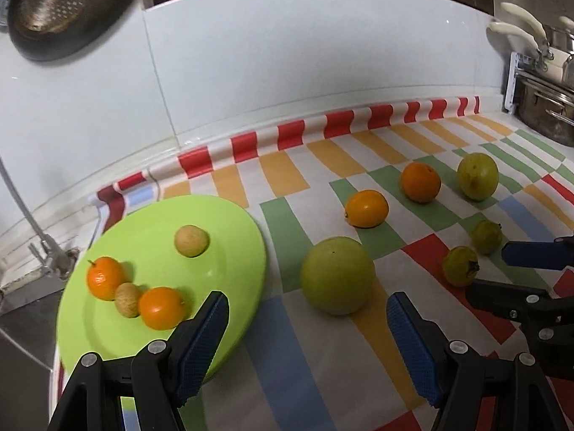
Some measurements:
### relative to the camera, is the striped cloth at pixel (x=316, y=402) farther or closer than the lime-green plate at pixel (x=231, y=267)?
Closer.

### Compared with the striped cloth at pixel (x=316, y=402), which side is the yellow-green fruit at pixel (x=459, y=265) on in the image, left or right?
Right.

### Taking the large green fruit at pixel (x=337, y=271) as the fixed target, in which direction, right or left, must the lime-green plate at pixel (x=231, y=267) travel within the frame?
Right.

